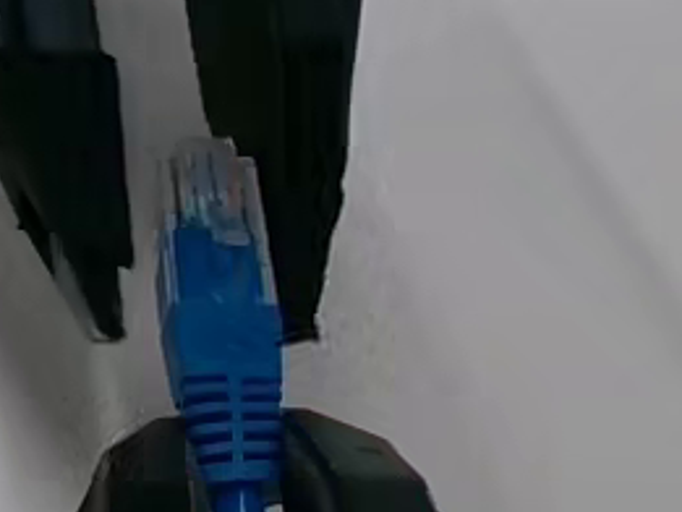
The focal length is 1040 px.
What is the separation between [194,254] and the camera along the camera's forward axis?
0.351 ft

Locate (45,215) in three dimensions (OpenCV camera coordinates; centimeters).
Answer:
(-3.0, -0.4, 10.4)

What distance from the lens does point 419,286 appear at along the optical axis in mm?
201

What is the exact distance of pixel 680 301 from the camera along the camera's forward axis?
0.752 feet

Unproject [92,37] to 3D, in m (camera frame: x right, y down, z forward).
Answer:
(-0.026, -0.023, 0.107)

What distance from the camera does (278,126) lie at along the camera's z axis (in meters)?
0.117

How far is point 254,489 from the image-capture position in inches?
3.68

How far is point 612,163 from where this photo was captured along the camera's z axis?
247mm

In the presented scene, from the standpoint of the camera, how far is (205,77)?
0.144 metres

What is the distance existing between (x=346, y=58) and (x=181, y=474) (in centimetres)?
5.8

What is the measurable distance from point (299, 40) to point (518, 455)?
98mm

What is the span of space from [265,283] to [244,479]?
0.88 inches

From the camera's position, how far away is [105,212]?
10.7cm

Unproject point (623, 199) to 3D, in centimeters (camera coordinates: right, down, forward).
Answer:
(6.0, -1.1, 24.2)

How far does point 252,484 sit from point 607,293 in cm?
14.2

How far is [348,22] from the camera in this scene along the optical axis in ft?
0.395
